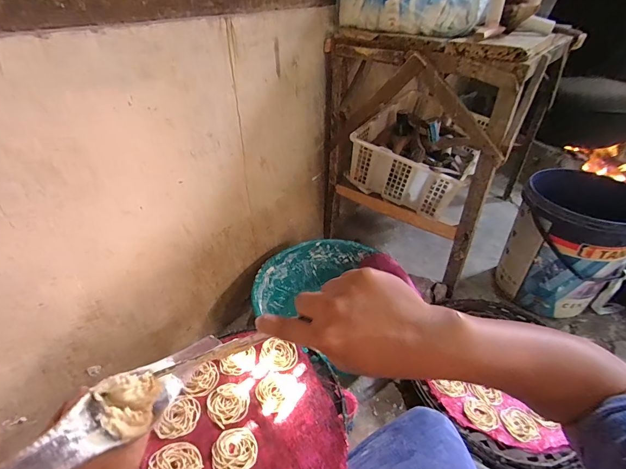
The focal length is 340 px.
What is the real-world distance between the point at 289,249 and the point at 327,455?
2.098ft

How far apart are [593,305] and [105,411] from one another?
1345 mm

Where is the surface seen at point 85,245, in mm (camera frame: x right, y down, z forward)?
(-415, 20, 608)

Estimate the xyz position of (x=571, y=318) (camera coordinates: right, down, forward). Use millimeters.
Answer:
(824, 267, 1081)

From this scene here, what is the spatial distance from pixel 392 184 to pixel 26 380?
982mm

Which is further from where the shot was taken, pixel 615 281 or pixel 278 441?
pixel 615 281

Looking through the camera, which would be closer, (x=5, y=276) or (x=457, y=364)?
(x=457, y=364)

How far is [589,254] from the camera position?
92.4cm

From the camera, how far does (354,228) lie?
1.41 meters

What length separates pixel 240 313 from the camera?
1049mm

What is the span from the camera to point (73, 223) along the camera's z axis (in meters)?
0.58

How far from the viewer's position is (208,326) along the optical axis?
37.80 inches

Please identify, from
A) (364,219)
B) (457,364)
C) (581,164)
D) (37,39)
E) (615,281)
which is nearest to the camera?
(457,364)

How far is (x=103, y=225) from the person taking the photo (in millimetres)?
625

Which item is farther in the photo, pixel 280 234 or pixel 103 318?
pixel 280 234

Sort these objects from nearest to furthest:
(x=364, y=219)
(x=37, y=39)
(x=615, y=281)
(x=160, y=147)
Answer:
(x=37, y=39), (x=160, y=147), (x=615, y=281), (x=364, y=219)

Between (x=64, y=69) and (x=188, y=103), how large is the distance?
0.734 feet

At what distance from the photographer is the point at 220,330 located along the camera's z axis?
99.5cm

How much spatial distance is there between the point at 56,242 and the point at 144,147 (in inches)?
8.99

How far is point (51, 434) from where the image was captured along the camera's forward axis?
256mm

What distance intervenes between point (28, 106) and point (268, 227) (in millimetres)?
659

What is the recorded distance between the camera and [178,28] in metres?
0.61

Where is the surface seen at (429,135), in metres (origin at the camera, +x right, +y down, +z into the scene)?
(0.414, -0.353, 1.202)
